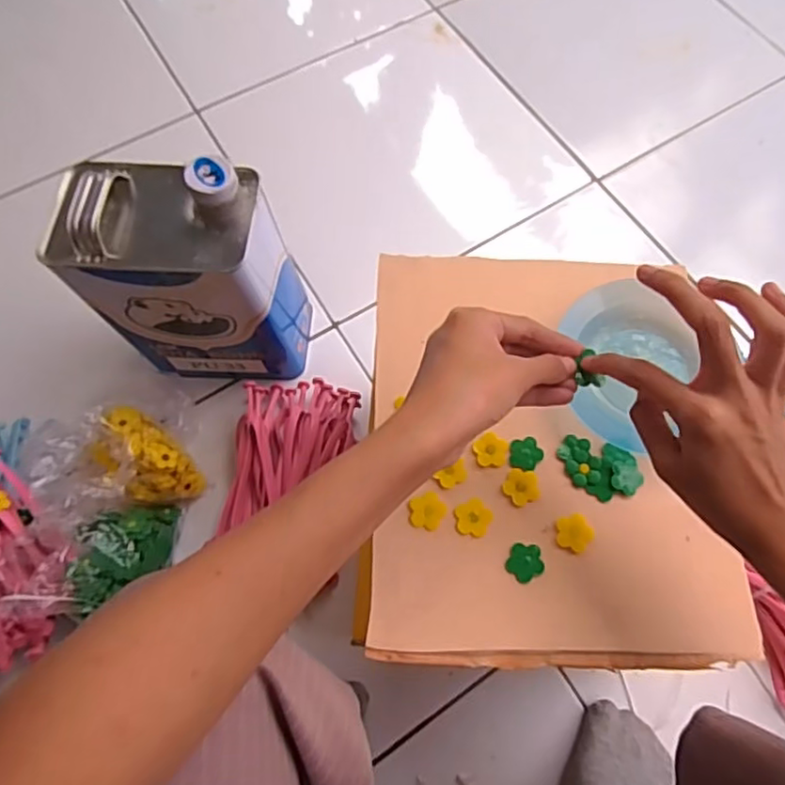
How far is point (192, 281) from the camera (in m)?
0.548
